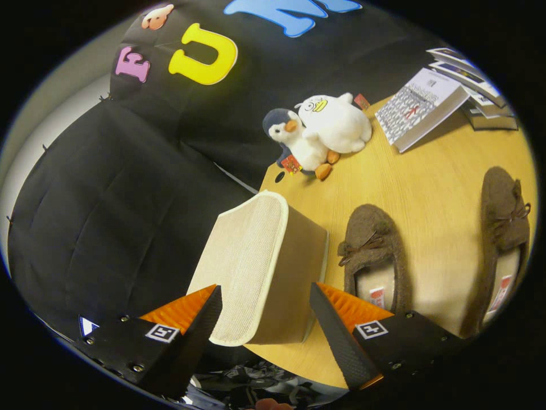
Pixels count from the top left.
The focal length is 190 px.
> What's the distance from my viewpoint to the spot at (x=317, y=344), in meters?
0.204 meters
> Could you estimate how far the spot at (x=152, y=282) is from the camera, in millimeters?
697 millimeters
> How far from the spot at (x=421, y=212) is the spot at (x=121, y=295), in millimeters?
1112 millimeters
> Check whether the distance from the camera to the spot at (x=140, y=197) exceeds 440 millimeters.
yep
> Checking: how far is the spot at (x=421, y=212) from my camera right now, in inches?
8.5 inches
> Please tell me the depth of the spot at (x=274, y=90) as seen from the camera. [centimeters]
52.6 centimeters
